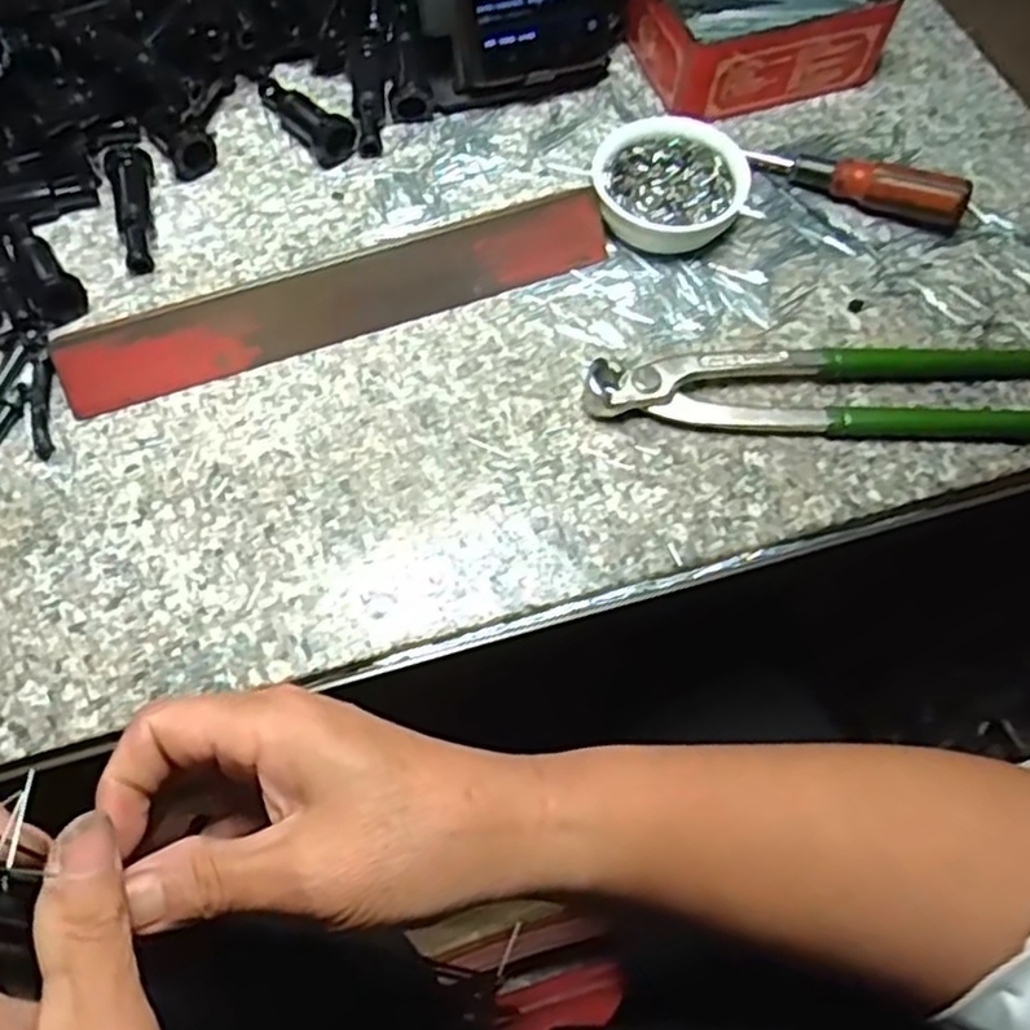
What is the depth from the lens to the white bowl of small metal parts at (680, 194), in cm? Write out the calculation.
Edge pixels: (591, 177), (752, 177)
True size across the line of sight ≈ 7.9 cm
Apparent size = 752 - 591 = 161 px
Focal length ≈ 900 px
Depth = focal length × true size / apparent size = 900 × 7.9 / 161 = 44.2 cm
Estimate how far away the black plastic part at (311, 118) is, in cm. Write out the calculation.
Edge pixels: (264, 76), (346, 161)
True size across the line of sight ≈ 6.2 cm
Apparent size = √((346 - 264)² + (161 - 76)²) = 118 px
Depth = focal length × true size / apparent size = 900 × 6.2 / 118 = 47.3 cm
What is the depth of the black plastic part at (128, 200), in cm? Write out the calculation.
Edge pixels: (123, 142), (145, 274)
True size across the line of sight ≈ 6.7 cm
Apparent size = √((145 - 123)² + (274 - 142)²) = 134 px
Depth = focal length × true size / apparent size = 900 × 6.7 / 134 = 45.0 cm
